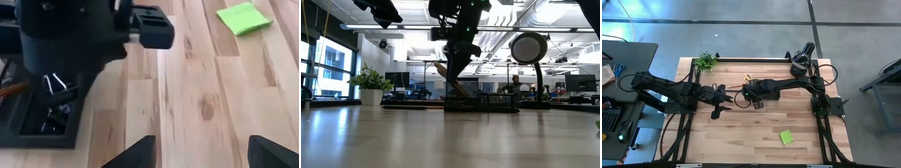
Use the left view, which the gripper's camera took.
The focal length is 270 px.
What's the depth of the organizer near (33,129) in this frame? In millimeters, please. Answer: ~343 millimeters
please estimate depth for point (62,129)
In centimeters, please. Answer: ~34.5 centimeters
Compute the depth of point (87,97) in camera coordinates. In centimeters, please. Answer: ~38.8 centimeters
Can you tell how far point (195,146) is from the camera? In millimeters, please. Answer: ~333 millimeters
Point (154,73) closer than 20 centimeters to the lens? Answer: no
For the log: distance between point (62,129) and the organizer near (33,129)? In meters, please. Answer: ~0.033 meters
